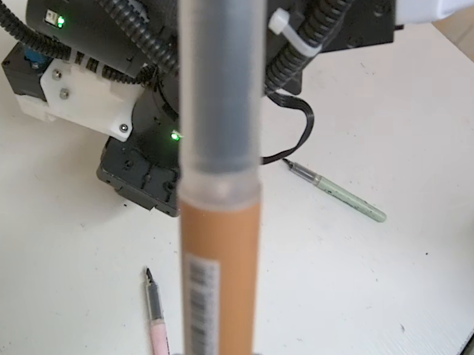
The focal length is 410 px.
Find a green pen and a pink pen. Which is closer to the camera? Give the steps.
Green pen: pixel (297, 169), depth ≈ 43.4 cm
Pink pen: pixel (160, 342), depth ≈ 31.0 cm
Comparison: 31.0 < 43.4
Closer to the camera: pink pen
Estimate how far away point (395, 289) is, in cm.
39.6
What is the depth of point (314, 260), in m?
0.388
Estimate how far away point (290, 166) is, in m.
0.436
